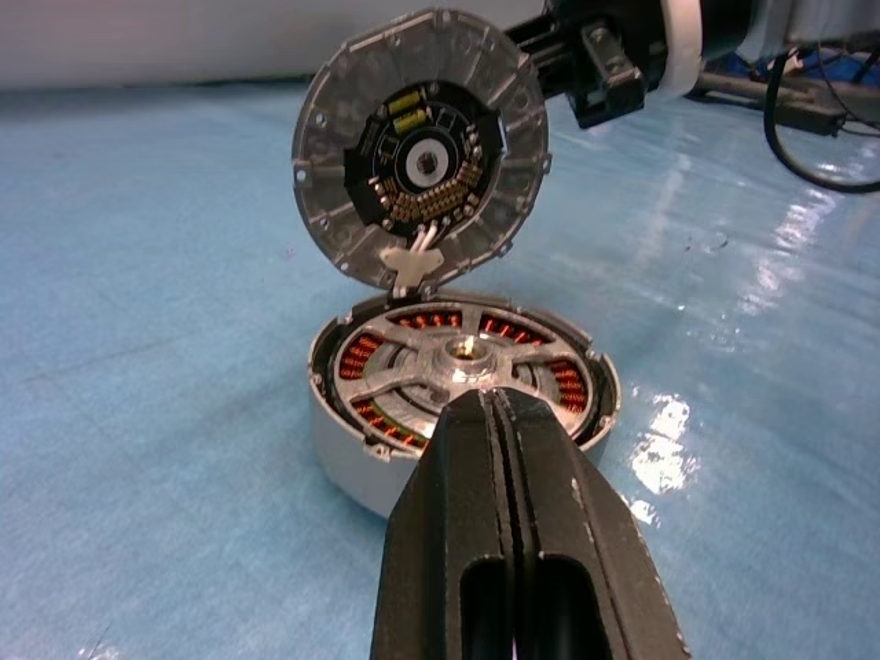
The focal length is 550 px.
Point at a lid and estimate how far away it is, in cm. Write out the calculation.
Position in the image: (422, 158)
Edges: (299, 207), (542, 98)
Apparent size = √((542 - 299)² + (207 - 98)²) = 266 px
Actual size ≈ 8.4 cm
Distance = focal length · actual size / apparent size = 550 · 8.4 / 266 = 17.4 cm
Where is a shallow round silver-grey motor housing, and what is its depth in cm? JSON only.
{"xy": [389, 363], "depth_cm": 16.6}
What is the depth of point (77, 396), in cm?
18.8
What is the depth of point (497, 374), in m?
0.16
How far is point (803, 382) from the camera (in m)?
0.25
